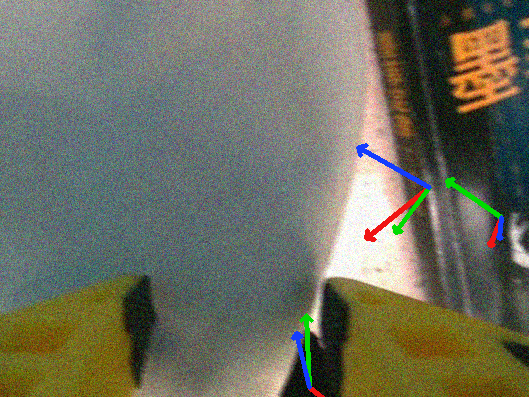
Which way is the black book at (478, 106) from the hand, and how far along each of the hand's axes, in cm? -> right 8.5 / up 2.2 / forward 6.5
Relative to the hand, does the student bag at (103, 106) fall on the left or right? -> left
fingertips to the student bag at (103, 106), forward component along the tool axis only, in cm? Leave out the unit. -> 2.1
